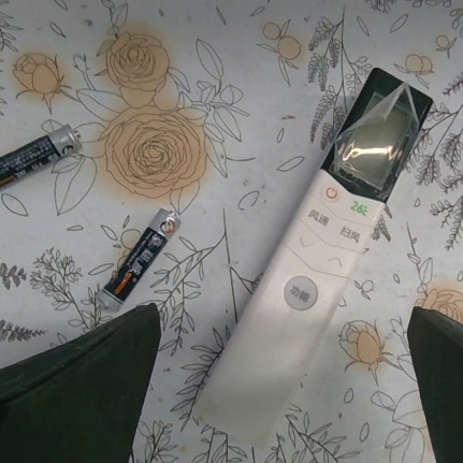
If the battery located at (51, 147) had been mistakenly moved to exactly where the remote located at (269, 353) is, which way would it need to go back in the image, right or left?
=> left
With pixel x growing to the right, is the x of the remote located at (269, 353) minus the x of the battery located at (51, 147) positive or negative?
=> positive
